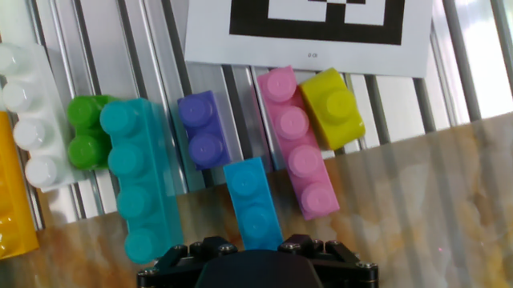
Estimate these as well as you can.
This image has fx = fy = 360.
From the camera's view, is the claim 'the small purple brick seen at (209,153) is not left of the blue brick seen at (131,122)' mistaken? No.
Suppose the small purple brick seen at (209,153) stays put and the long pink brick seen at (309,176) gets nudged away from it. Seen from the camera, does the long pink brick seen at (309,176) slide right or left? Right.
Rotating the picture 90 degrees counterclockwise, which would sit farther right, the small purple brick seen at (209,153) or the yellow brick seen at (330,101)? The small purple brick.
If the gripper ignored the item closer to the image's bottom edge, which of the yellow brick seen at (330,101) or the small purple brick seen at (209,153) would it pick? The yellow brick.
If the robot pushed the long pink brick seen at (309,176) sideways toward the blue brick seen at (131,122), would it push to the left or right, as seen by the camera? Left.
